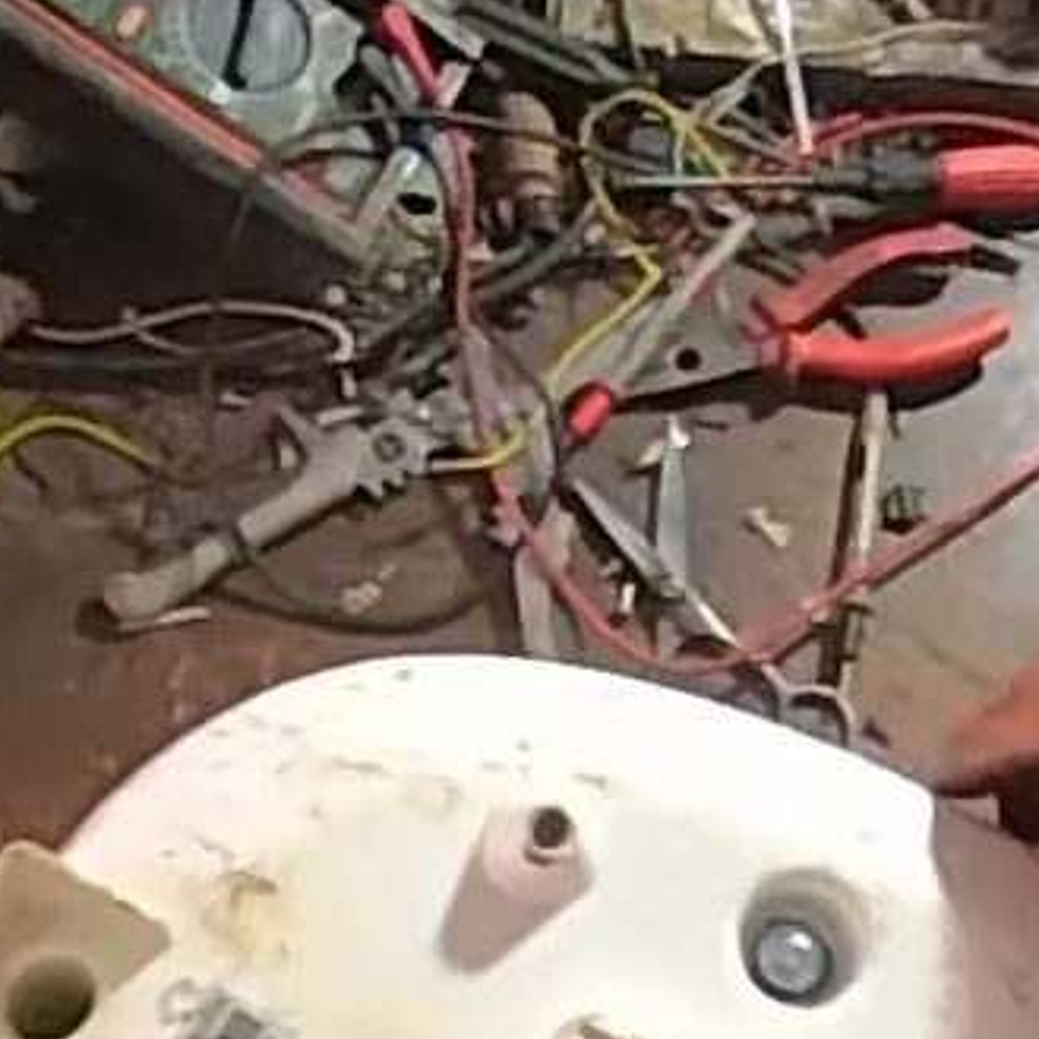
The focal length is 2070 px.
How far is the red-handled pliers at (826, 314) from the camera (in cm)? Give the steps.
Opposite edges: (609, 391), (977, 258)
True span parallel to the image plane ~ 13.2 cm
Span in pixels = sqrt((977 - 609)**2 + (391 - 258)**2) = 391 px
Depth = focal length * true span / span in pixels = 2070 * 13.2 / 391 = 69.9 cm
